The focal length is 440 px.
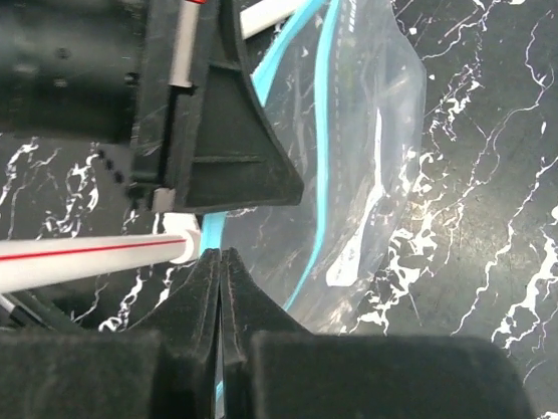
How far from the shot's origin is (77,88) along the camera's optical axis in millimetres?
140

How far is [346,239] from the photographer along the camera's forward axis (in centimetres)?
42.7

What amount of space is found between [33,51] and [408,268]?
0.368 m

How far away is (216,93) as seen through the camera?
17.9cm

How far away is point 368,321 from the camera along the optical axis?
42.6 centimetres

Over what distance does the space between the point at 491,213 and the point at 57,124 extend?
376 mm

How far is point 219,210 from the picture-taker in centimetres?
19.3

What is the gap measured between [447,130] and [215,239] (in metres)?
0.286

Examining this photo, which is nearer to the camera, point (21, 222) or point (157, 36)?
point (157, 36)

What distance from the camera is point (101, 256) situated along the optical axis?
26.3 centimetres

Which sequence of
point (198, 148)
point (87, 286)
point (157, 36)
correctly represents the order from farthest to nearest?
point (87, 286) → point (198, 148) → point (157, 36)

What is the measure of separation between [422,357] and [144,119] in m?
0.132

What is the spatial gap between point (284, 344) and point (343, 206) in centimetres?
39.5

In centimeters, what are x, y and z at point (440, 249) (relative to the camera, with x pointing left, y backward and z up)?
(-14.5, -41.7, -3.6)

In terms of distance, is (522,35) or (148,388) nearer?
(148,388)

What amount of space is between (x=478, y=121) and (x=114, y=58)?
360mm

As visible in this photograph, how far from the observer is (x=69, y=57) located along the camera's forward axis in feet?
0.444

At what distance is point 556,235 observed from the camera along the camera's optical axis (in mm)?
401

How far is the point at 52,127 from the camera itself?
5.79 inches

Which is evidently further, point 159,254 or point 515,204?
point 515,204

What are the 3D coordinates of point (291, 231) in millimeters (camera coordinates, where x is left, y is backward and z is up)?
(-11, -442, -22)

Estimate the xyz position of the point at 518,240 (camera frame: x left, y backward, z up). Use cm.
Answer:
(-20.7, -40.6, -2.7)

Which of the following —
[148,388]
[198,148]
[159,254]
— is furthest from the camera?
[159,254]
